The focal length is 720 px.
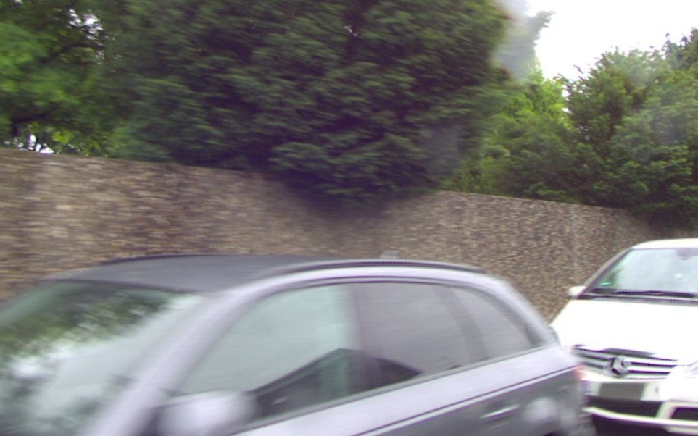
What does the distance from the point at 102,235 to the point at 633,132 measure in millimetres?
10854

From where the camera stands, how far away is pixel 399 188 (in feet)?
27.6

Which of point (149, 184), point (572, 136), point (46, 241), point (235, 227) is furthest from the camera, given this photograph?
point (572, 136)

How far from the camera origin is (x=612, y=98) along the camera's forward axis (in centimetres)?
1517

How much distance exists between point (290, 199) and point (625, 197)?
935cm

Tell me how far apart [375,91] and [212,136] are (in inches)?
67.0

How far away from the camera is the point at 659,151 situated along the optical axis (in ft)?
48.3

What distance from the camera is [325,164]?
7.64 meters

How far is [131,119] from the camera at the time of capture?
7678 millimetres

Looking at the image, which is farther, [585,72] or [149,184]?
[585,72]

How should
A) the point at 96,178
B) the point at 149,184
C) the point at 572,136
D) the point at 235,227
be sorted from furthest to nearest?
the point at 572,136 → the point at 235,227 → the point at 149,184 → the point at 96,178

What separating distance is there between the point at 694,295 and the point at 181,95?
16.1 feet

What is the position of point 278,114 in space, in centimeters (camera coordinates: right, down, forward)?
(-71, -100, 718)

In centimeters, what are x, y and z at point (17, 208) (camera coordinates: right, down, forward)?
(-275, -8, 566)

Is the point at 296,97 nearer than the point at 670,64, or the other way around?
the point at 296,97

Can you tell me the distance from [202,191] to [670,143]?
33.9ft

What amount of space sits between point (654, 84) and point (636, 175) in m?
2.98

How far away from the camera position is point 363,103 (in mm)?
7307

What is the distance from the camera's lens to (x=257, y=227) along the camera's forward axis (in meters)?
7.71

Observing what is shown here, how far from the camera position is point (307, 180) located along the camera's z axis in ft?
26.6

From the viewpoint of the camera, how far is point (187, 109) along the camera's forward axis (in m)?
7.39

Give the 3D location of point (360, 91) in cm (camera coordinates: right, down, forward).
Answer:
(9, -119, 721)

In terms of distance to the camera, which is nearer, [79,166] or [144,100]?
[79,166]
